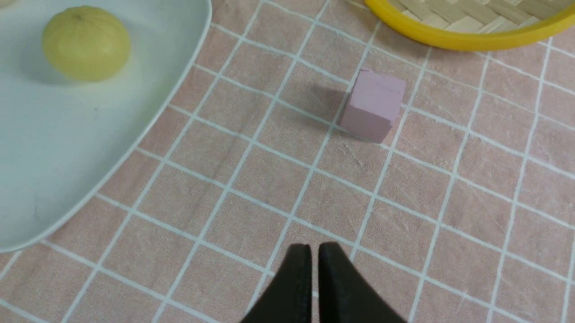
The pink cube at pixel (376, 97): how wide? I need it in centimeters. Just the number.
3.5
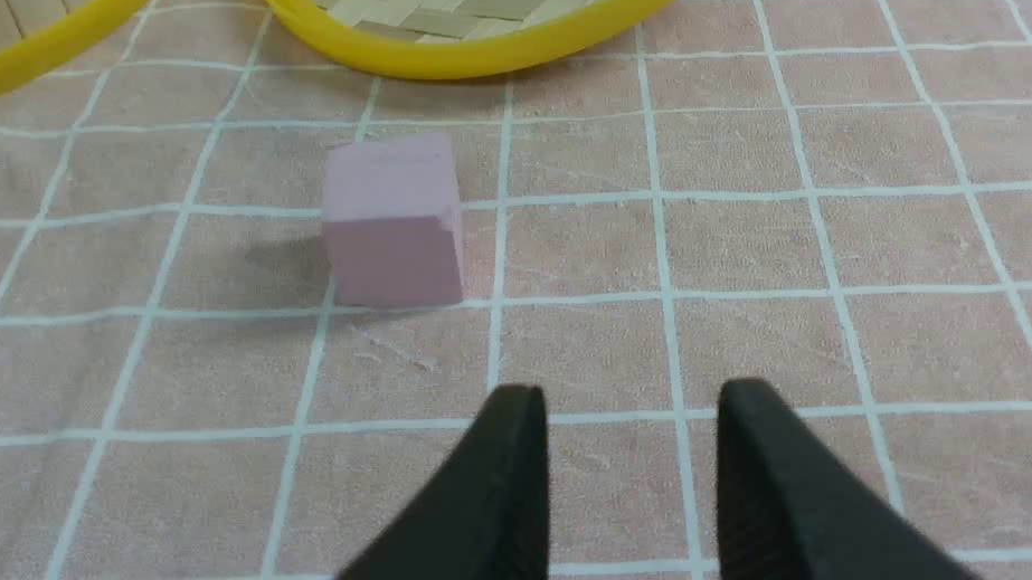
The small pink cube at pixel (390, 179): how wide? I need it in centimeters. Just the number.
3.6
